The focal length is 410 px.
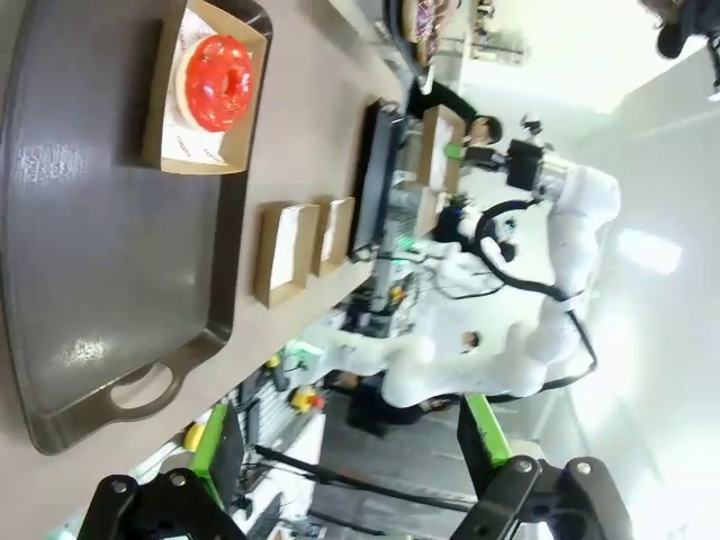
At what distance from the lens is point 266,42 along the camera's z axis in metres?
0.367

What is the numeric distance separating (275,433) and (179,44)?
115.3 cm

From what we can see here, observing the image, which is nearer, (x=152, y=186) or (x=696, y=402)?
(x=152, y=186)

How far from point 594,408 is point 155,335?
343.0 cm

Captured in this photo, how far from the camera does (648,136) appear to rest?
2.732 m

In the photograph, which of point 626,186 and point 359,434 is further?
point 359,434

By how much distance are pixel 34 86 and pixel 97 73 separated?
0.056 meters

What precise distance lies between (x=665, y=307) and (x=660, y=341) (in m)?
0.227

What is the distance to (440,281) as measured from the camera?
9.260 ft

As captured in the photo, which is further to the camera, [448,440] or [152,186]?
[448,440]

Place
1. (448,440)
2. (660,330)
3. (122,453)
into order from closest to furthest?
(122,453) → (660,330) → (448,440)

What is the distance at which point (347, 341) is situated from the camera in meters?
1.158

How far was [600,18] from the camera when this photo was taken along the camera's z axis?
11.598 ft

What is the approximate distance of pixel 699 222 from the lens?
1.862 metres

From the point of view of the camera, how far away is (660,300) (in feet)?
7.349

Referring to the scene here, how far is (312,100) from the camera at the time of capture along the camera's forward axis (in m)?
0.585

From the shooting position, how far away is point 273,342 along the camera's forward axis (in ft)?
2.184

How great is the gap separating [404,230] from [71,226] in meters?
2.711

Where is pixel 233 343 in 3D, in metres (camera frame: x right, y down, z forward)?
(-0.172, 0.094, 0.534)

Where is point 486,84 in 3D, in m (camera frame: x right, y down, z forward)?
(1.473, -2.195, 4.205)

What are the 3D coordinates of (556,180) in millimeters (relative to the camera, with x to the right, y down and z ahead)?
(380, -182, 709)

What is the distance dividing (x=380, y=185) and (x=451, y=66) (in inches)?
136.57

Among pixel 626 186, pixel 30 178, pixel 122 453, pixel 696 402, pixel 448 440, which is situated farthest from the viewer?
pixel 448 440
